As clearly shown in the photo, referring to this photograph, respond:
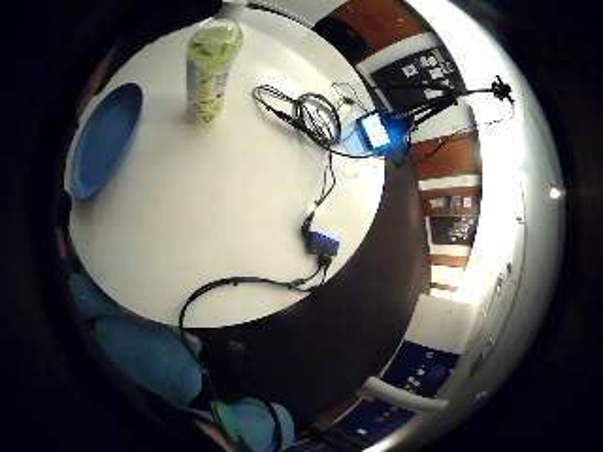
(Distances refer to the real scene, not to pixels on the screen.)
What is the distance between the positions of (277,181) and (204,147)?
0.478 ft

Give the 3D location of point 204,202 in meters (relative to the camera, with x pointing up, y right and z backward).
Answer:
(0.024, -0.157, -0.190)

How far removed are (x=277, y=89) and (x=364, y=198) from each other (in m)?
0.40

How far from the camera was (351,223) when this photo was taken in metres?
0.39

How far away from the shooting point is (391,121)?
43.2 centimetres

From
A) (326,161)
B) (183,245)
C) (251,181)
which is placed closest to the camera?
(183,245)

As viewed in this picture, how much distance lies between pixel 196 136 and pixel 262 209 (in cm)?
17.4

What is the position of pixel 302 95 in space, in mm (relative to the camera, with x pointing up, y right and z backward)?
(315, -9, -291)

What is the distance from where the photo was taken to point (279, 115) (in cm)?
25.7

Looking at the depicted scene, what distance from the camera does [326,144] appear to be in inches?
12.93

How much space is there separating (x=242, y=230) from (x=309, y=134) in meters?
0.25

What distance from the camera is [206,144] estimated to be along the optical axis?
18.7 cm

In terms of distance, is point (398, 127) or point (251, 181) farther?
point (398, 127)

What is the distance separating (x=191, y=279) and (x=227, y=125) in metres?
0.27

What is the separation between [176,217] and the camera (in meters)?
0.16

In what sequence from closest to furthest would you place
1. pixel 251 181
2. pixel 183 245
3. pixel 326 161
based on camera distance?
pixel 183 245 < pixel 251 181 < pixel 326 161

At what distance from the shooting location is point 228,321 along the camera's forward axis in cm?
19.0

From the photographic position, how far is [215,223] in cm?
20.0

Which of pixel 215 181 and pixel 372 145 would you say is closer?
pixel 215 181

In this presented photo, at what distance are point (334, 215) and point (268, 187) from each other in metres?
0.18

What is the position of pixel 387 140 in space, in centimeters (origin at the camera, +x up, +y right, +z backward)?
(26.6, 27.8, -40.7)

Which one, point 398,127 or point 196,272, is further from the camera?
point 398,127

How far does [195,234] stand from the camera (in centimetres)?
18.0
